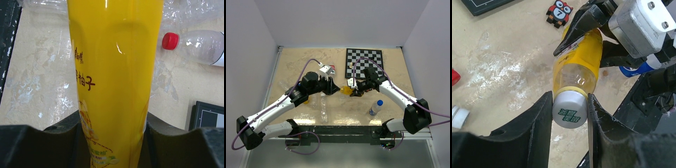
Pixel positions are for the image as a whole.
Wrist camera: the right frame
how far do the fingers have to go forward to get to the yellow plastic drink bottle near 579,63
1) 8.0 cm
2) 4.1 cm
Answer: 2
